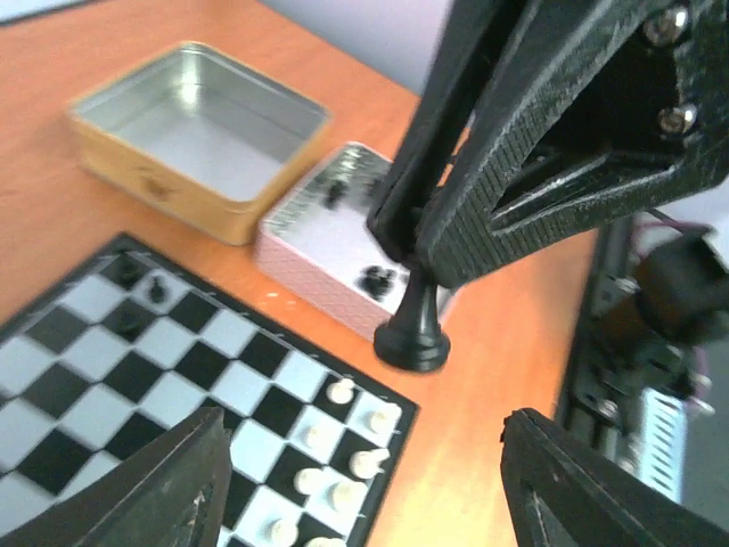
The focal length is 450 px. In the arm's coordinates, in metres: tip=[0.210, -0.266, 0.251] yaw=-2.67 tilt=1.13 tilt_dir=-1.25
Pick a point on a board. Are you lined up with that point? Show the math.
Board: pixel (95, 382)
Where the gripper would land if lowered vertically: below the picture
Offset right in the picture ≈ -0.120 m
Offset up in the picture ≈ 0.093 m
Picture right, in the arm's axes = (cos(yaw), sin(yaw)) = (cos(-2.67), sin(-2.67)) = (-0.891, -0.454)
Picture up, in the arm's axes = (-sin(yaw), cos(yaw)) = (0.454, -0.891)
Move = offset right * picture right + offset up * picture up = -0.120 * (-0.891, -0.454) + 0.093 * (0.454, -0.891) = (0.149, -0.028) m
New position = tip + move = (0.210, -0.266) + (0.149, -0.028) = (0.359, -0.294) m
Length of the move = sqrt(0.149^2 + (-0.028)^2) = 0.152 m
Lined up (within 0.02 m)? 0.152 >= 0.02, so no
